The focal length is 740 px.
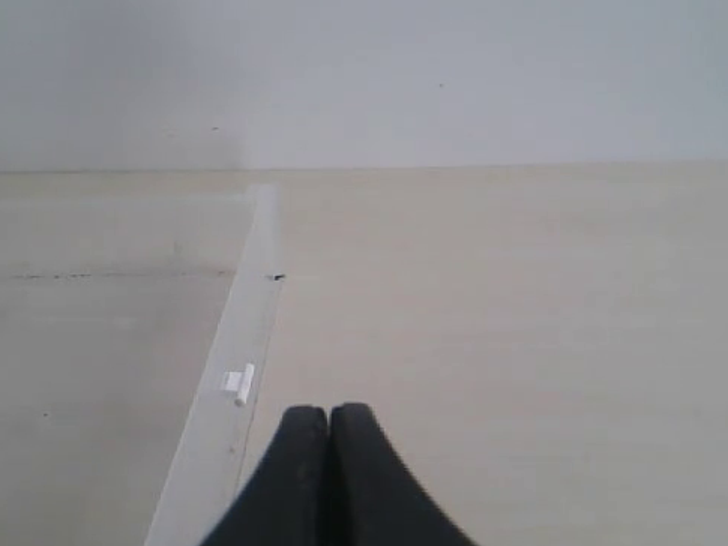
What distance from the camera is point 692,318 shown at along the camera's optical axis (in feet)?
1.568

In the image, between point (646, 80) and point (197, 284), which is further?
point (646, 80)

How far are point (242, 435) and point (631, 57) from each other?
1.569ft

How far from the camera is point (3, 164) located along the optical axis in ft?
2.292

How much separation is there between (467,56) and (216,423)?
0.435m

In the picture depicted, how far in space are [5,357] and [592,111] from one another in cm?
52.0

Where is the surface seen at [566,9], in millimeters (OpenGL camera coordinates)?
(167, 218, -623)

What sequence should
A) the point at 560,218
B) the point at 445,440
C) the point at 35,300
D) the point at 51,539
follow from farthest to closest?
the point at 560,218
the point at 35,300
the point at 445,440
the point at 51,539

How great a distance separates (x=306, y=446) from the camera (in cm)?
10.1

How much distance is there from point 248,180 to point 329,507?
1.976 ft

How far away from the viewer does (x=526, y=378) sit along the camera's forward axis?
0.425 meters

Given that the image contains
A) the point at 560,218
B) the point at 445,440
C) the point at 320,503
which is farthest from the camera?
the point at 560,218

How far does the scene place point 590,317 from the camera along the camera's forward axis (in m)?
0.479

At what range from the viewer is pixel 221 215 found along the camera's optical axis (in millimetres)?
493

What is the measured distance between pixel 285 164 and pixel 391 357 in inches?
12.47

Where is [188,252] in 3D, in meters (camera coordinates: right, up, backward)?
(-0.123, 0.014, -0.511)

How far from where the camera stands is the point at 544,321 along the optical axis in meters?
0.474

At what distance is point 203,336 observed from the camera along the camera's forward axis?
0.460m

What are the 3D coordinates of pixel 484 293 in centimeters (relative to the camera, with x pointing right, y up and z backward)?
(8.0, -1.4, -50.4)

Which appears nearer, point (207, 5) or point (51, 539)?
point (51, 539)

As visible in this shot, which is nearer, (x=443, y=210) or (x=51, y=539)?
(x=51, y=539)

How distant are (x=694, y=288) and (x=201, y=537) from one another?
1.198 ft

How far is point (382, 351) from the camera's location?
447 millimetres
